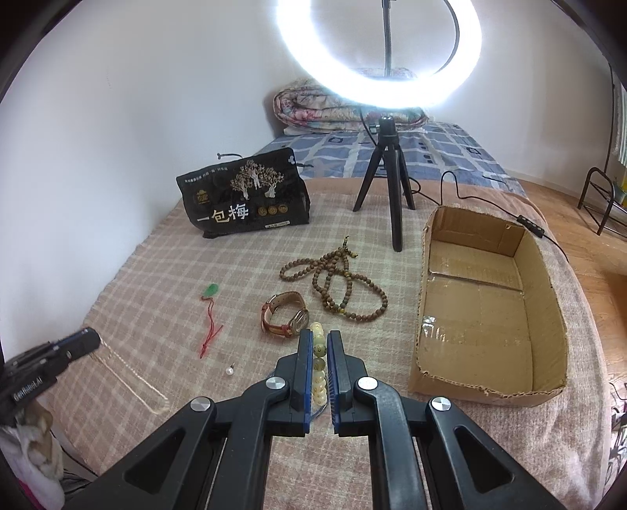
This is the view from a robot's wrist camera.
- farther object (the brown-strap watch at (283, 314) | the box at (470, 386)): The brown-strap watch.
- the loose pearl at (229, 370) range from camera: 252mm.
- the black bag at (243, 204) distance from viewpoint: 422mm.
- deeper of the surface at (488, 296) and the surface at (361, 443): The surface at (488, 296).
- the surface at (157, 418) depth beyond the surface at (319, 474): 48mm.
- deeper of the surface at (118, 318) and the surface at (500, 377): The surface at (118, 318).
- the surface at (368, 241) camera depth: 385mm.
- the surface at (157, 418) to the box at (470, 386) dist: 339mm.
